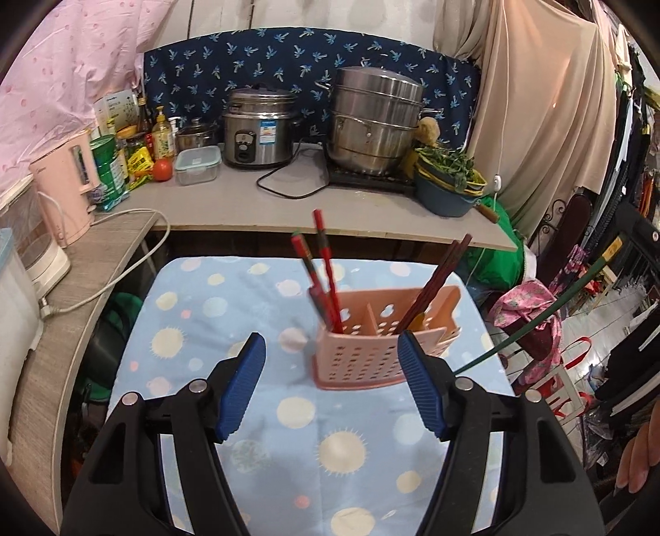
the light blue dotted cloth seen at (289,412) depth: 30.1 cm
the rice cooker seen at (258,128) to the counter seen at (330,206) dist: 33.7 cm
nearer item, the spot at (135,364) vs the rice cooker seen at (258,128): The spot at (135,364)
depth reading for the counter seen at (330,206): 64.9 cm
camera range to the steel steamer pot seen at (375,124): 60.2 cm
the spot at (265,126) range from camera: 66.1 cm
